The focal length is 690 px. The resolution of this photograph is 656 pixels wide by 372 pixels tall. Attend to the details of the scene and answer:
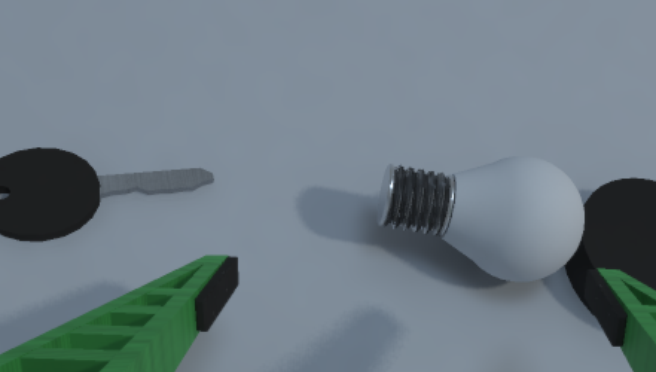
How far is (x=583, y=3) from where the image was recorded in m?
0.282

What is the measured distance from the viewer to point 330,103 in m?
0.220

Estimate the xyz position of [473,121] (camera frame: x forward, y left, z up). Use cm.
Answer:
(22.6, -4.8, 2.1)

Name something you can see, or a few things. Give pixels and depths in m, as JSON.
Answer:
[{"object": "bulb", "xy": [491, 213], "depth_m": 0.166}, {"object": "key", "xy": [61, 192], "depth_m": 0.181}]

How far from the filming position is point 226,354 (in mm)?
162

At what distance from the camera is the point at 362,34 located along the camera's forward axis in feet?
0.802

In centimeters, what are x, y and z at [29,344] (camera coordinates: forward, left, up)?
(10.3, 4.2, -2.3)

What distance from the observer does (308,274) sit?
179 mm

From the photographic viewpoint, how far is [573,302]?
185mm

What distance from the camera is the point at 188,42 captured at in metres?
0.228

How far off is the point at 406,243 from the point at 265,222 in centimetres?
3.9

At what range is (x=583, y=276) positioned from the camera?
0.183 meters
